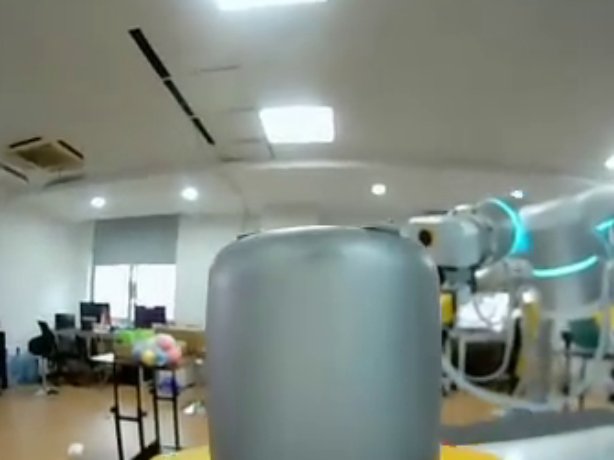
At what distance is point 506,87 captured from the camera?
254.3cm

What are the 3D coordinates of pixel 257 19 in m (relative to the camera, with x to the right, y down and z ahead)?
(-0.307, -1.263, 2.061)

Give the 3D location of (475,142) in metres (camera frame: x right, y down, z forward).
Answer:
(1.609, -0.896, 3.464)

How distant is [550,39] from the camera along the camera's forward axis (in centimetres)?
191.7

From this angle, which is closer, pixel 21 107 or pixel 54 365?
pixel 21 107

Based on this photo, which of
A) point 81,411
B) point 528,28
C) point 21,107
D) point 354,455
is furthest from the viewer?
point 81,411

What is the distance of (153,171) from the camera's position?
4.091 meters

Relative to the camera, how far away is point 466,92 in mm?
2718

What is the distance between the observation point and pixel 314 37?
7.347 feet

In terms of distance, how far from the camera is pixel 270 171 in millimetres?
4160

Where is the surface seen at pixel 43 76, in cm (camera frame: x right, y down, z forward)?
(-192.0, -119.1, 219.7)

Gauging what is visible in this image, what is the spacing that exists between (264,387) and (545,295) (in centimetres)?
55.0

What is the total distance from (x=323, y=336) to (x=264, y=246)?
2.2 centimetres

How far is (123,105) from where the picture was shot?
281.7 cm

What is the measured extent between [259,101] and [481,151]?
2252mm

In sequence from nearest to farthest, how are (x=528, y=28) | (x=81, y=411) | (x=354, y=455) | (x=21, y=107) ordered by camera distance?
(x=354, y=455), (x=528, y=28), (x=21, y=107), (x=81, y=411)

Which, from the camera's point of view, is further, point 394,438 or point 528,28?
point 528,28

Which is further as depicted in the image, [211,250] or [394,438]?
[211,250]

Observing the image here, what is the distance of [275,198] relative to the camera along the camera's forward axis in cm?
496.5

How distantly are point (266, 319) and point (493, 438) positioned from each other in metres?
0.650

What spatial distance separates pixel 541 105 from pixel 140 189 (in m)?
4.323

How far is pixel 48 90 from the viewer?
7.827ft

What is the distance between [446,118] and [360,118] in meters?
0.748
